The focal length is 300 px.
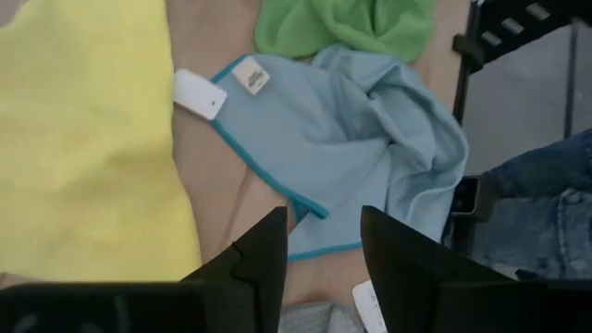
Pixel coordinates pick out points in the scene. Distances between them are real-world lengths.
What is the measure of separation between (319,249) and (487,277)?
0.223 m

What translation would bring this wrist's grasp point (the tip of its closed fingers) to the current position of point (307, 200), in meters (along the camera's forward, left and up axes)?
(0.164, 0.002, -0.009)

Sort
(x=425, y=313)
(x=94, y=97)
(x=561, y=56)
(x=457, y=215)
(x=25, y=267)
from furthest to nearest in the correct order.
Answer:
(x=561, y=56) > (x=457, y=215) > (x=94, y=97) > (x=25, y=267) > (x=425, y=313)

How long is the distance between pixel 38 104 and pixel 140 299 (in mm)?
237

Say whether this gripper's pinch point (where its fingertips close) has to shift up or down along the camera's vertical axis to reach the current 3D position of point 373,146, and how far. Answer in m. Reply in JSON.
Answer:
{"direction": "up", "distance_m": 0.041}

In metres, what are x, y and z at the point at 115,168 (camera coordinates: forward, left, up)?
(0.216, 0.133, 0.000)

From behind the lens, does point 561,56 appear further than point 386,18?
Yes

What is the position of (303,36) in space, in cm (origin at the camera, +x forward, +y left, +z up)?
(30.7, -0.6, 13.7)

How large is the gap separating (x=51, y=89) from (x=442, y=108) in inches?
12.66

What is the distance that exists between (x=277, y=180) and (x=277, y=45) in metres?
0.132

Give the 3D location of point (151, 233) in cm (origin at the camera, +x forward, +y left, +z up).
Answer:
(22.9, 11.3, -4.9)

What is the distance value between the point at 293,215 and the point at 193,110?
5.21 inches

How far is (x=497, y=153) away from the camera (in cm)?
158.2

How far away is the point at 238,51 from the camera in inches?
11.51

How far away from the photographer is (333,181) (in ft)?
0.932

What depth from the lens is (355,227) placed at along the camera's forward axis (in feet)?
0.942

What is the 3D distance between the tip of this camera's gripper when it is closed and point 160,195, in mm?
172

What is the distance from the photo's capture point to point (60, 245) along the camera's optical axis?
0.657ft

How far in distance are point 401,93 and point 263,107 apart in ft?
0.445

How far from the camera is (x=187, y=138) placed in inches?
10.39

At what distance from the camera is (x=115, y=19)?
251mm

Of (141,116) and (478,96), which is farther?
(478,96)

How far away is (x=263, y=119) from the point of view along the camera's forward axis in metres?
0.287

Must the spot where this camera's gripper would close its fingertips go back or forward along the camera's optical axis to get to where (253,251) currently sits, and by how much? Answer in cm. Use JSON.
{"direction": "back", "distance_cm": 3.9}

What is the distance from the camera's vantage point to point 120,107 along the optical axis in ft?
0.746

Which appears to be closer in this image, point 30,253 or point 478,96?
point 30,253

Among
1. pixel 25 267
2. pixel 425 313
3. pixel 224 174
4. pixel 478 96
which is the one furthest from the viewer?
pixel 478 96
